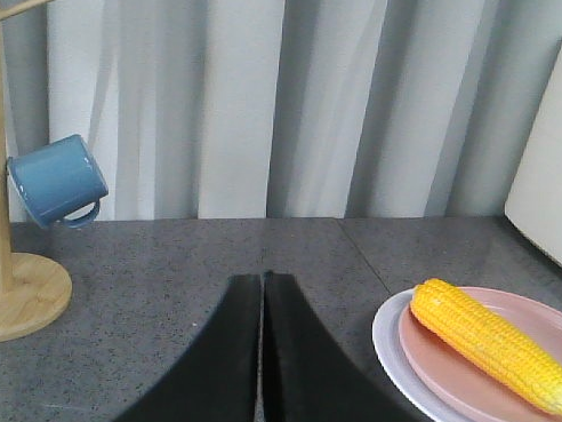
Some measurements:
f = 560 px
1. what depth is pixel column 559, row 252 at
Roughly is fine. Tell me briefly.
The depth at pixel column 559, row 252 is 79 cm.
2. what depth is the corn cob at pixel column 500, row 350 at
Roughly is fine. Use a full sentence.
The depth at the corn cob at pixel column 500, row 350 is 52 cm.
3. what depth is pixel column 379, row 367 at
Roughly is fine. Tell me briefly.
The depth at pixel column 379, row 367 is 56 cm.
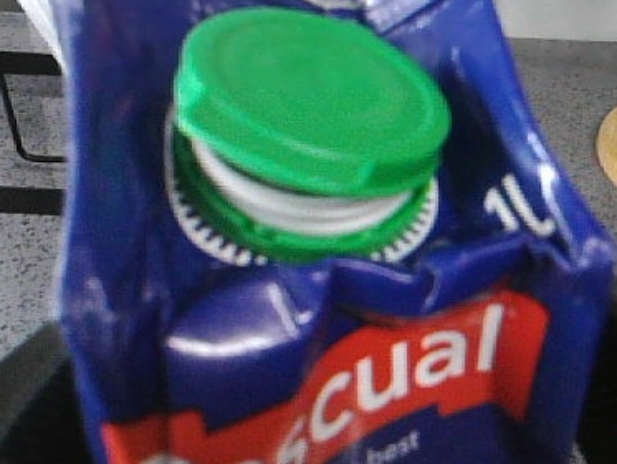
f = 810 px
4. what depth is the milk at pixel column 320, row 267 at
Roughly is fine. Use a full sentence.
The depth at the milk at pixel column 320, row 267 is 8 cm.
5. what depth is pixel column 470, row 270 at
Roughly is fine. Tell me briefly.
The depth at pixel column 470, row 270 is 8 cm.
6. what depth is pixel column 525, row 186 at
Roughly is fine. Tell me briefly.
The depth at pixel column 525, row 186 is 9 cm.
